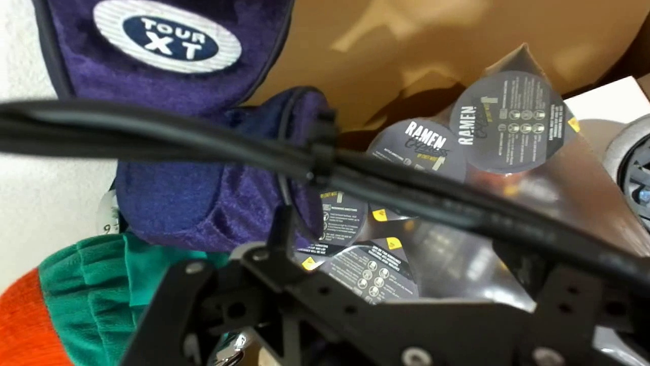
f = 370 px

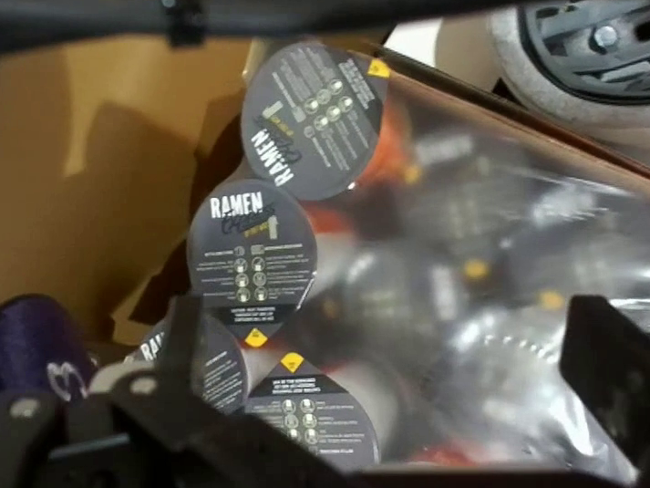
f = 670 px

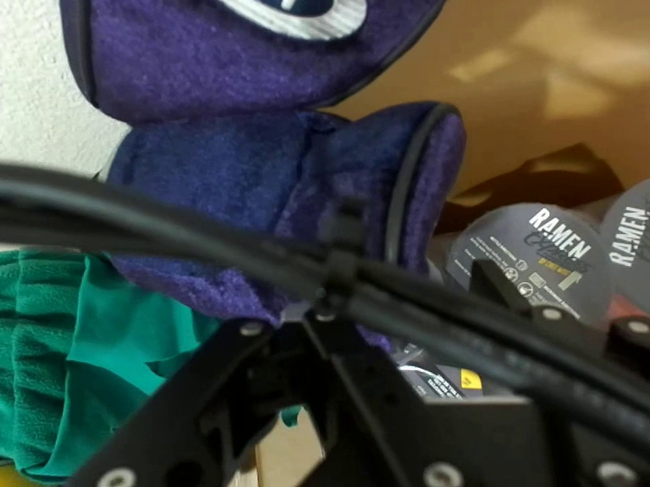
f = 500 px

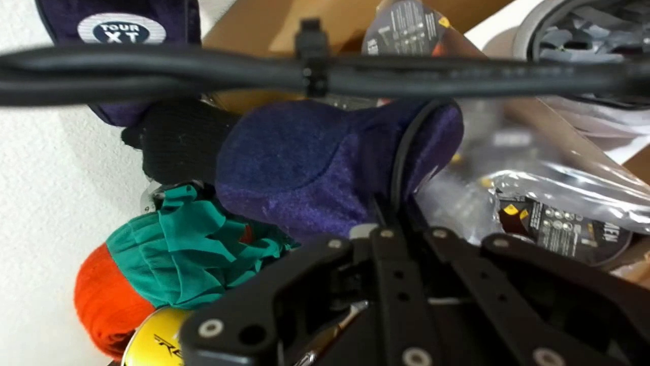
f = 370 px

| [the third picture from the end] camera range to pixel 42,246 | 0.500m |
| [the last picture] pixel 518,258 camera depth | 0.115m |
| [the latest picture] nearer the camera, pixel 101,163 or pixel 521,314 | pixel 521,314 |
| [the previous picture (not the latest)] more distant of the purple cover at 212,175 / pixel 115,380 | pixel 115,380 |
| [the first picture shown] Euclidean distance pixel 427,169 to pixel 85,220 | 0.775m |
